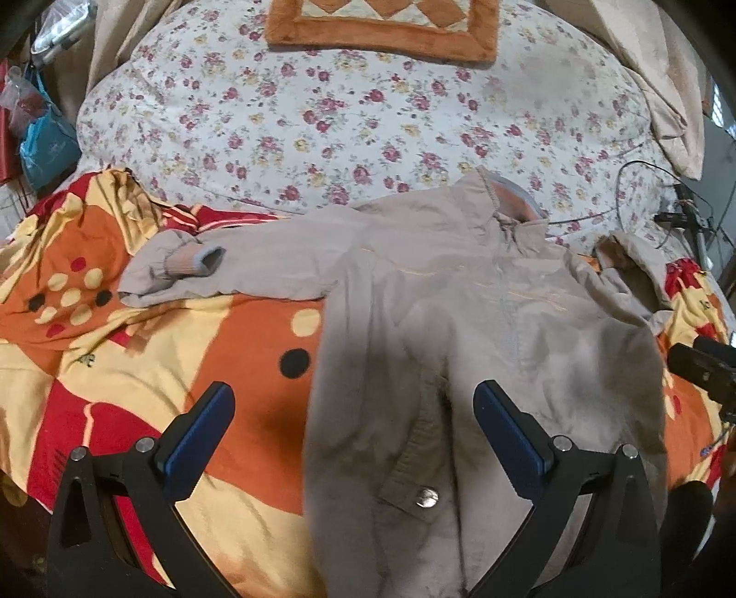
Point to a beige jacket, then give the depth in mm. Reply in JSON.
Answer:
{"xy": [460, 313], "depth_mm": 226}

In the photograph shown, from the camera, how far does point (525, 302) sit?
0.299 m

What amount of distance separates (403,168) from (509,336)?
0.953ft

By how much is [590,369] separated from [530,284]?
0.147 metres

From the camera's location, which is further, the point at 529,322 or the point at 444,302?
the point at 529,322

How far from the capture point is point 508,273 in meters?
0.345

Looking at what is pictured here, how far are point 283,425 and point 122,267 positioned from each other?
1.199 feet

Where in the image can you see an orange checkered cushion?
[381,23]

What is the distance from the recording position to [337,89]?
1.204 ft

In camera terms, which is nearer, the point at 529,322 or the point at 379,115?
the point at 529,322

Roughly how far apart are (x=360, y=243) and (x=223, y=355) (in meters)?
0.194

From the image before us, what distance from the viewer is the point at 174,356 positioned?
228 millimetres

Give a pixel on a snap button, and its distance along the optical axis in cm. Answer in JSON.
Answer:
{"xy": [427, 497], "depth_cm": 15.5}

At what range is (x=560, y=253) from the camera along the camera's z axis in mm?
387

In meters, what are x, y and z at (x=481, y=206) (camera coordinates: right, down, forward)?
(0.190, -0.142, 0.379)

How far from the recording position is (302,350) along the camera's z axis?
0.802 feet

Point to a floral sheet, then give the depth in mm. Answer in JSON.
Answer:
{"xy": [345, 115], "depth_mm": 381}

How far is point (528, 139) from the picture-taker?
1.269ft

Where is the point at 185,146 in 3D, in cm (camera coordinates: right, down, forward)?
(-30.7, -27.9, 38.8)

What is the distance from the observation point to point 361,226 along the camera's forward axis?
0.359 m
